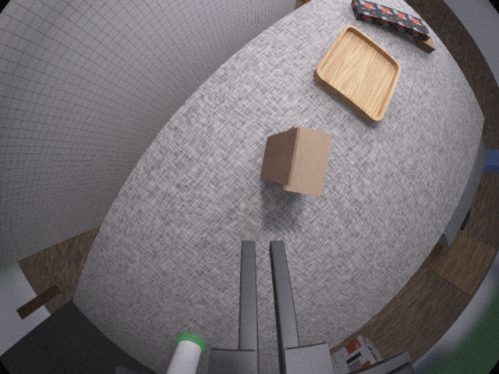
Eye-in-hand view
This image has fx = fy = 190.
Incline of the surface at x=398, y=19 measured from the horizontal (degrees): 10°
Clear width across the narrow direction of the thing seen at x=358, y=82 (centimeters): 15.4 centimetres
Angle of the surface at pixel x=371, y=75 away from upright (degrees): 90°
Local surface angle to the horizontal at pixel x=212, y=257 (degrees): 0°
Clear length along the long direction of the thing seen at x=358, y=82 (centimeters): 18.9 centimetres
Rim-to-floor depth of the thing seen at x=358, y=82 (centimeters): 1.7 centimetres
